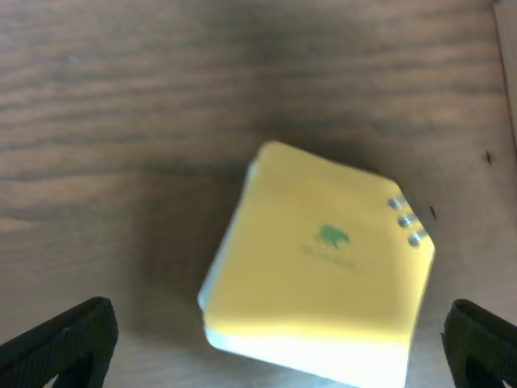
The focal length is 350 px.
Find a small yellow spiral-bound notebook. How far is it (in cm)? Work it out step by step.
Pixel: (311, 291)
Endpoints: (224, 239), (422, 292)
Apparent span = sqrt((422 - 224)^2 + (292 - 239)^2) = 205 px
Real span: about 8.0 cm
Depth = focal length * real span / apparent span = 350 * 8.0 / 205 = 13.7 cm
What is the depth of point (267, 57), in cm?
17.5
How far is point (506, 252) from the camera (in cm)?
15.5
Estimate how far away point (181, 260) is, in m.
0.16
